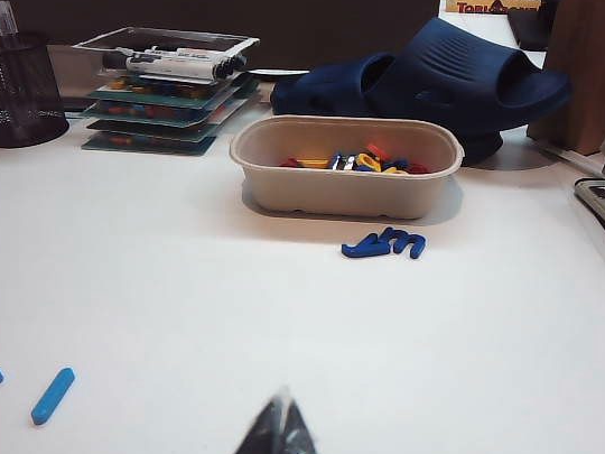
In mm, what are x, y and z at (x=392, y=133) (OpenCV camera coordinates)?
(84, -86, 467)

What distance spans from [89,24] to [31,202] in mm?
347

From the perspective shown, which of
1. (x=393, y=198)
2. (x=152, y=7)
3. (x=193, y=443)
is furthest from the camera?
(x=152, y=7)

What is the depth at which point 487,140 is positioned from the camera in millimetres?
480

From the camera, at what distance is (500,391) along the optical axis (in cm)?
27.1

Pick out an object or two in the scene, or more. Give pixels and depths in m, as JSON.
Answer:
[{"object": "shallow beige oval tray", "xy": [345, 191], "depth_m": 0.395}]

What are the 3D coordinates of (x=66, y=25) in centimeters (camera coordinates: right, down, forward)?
(-31.3, -26.9, 69.3)

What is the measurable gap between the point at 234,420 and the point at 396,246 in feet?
0.583

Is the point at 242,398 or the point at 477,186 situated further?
the point at 477,186

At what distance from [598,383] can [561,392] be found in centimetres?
2.4

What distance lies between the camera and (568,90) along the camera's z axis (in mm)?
453

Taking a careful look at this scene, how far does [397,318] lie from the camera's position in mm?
319

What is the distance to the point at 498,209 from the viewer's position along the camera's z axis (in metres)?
0.427

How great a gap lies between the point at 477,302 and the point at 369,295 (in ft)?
0.233

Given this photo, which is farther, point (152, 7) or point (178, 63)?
point (152, 7)

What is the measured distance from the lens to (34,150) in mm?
540

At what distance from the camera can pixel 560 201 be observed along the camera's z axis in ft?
1.430

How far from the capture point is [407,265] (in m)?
0.364
